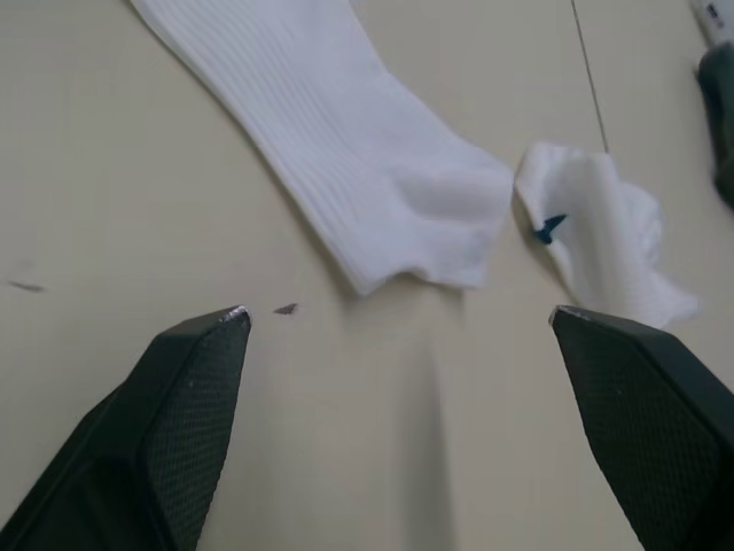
Input: So how far away from us is point (578, 214) in this picture? Answer in inches. Number only.
Output: 8.5
Input: So how far away from us is point (387, 64) in this picture? Answer in inches. Number only.
Output: 7.2
Input: So how far away from us is point (385, 444) in this picture? Answer in inches. Number only.
Output: 5.3
Input: So how far away from us is point (676, 408) in this picture? Answer in inches. Number only.
Output: 2.4
